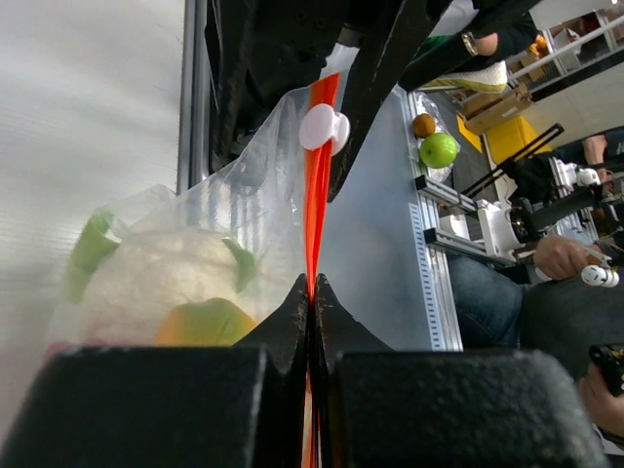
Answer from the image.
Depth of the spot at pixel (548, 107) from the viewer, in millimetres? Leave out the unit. 3796
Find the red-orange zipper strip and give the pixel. (318, 185)
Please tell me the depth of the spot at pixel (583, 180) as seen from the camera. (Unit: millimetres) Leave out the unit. 756
